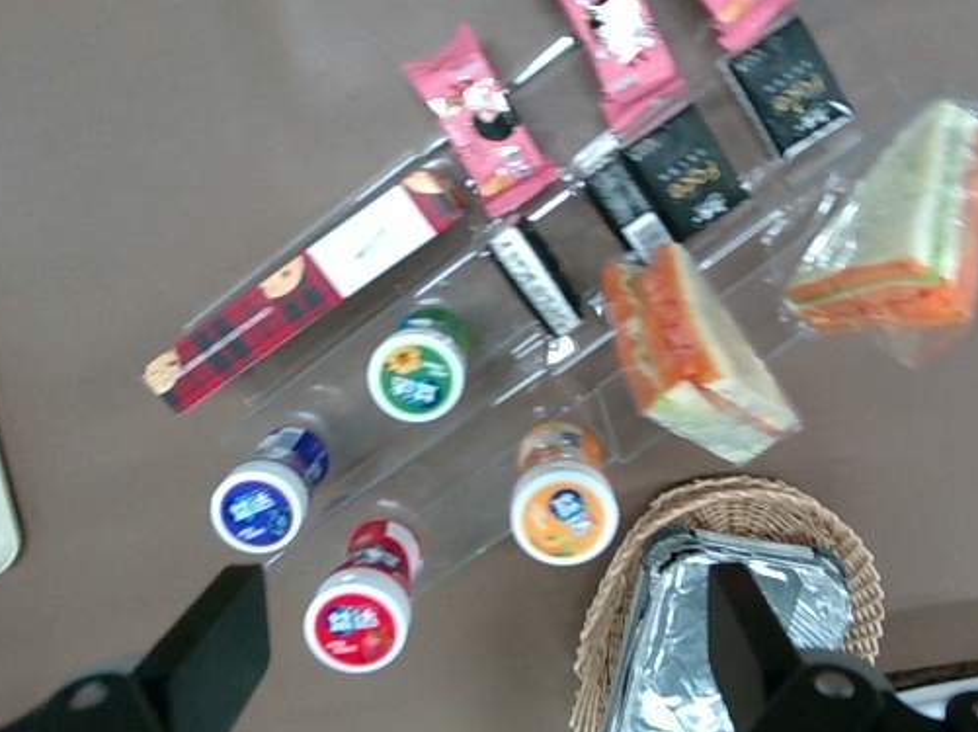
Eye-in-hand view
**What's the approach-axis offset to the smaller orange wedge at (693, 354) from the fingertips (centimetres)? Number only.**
21

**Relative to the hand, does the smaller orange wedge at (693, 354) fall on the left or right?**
right

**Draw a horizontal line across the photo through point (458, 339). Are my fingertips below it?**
yes

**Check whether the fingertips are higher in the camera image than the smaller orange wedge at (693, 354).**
no

